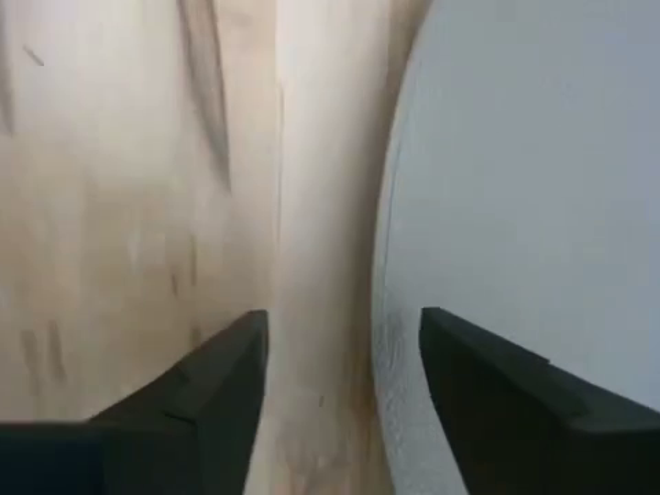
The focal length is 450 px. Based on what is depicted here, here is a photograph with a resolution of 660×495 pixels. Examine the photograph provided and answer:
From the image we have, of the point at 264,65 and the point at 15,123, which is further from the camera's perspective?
the point at 264,65

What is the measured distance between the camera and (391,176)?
0.12 metres

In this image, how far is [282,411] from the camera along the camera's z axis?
11.9cm

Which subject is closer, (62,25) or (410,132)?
(62,25)

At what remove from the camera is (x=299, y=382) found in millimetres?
121

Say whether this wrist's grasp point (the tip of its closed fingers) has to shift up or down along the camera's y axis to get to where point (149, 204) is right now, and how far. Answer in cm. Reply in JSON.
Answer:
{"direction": "up", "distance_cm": 2.9}

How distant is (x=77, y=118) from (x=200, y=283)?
0.148 ft

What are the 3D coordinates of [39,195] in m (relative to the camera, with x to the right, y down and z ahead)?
(-0.061, -0.011, 0.088)

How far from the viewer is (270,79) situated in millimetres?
111

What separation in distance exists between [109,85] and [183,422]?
75 millimetres

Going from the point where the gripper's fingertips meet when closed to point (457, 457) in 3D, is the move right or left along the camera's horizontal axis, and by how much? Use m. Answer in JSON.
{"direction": "right", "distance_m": 0.022}

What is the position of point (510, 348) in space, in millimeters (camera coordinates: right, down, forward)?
(33, 18, 82)

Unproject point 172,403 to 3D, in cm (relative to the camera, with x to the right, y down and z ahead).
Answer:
(-2.2, 2.2, 6.0)

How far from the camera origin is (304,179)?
0.12 metres

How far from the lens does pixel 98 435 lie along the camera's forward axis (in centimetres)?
3.3

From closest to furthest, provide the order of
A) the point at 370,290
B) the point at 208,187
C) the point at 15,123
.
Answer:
the point at 15,123
the point at 208,187
the point at 370,290

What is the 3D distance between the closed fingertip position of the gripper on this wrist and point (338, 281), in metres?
0.02

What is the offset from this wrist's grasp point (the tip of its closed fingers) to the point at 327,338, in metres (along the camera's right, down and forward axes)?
(-0.004, 0.006, 0.015)

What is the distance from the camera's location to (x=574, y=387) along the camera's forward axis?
0.07 m

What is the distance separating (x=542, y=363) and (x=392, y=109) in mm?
82

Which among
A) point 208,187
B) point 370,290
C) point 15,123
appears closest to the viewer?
point 15,123

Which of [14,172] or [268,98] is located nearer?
[14,172]

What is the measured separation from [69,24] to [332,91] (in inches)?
2.49

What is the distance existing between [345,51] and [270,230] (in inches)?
2.09

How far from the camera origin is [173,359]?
0.10 meters

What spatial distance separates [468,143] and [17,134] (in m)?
0.11

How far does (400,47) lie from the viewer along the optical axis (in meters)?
0.13
